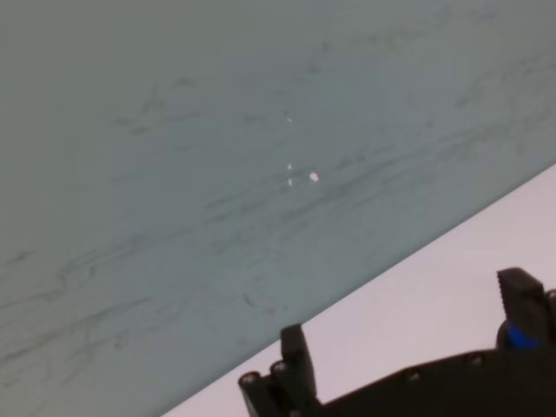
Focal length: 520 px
deeper of pixel (1,129) and pixel (413,321): Pixel (413,321).
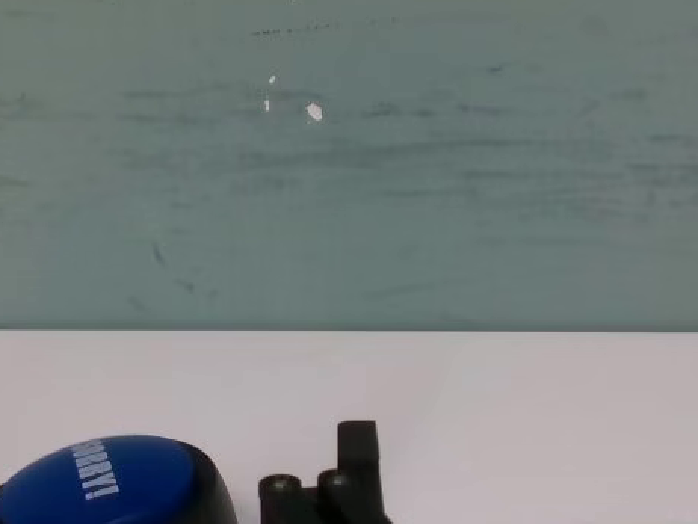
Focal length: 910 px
deeper of pixel (224,251) and pixel (393,490): Pixel (224,251).
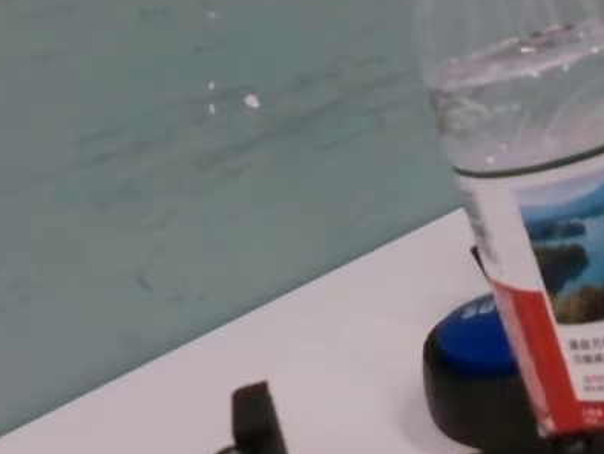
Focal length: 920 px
deeper of pixel (195,174) and pixel (590,121): Pixel (195,174).
